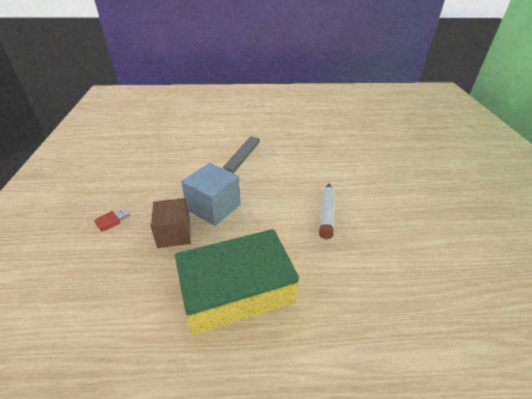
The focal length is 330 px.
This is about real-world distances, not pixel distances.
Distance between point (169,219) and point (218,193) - 5.3 centimetres
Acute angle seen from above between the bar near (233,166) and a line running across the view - 67 degrees
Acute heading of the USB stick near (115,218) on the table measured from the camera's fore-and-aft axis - 46 degrees
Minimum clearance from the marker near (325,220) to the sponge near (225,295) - 5.1 centimetres
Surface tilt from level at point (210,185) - 0 degrees
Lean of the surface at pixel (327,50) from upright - 0 degrees
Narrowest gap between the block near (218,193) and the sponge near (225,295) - 5.3 centimetres
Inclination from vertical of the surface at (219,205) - 0 degrees
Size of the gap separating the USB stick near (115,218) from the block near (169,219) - 3.4 centimetres
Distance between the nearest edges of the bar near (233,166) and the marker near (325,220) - 11.4 centimetres
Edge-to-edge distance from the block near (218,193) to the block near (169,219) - 0.8 centimetres
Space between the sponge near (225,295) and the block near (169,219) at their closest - 3.7 centimetres
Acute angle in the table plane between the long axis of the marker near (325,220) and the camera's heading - 10 degrees
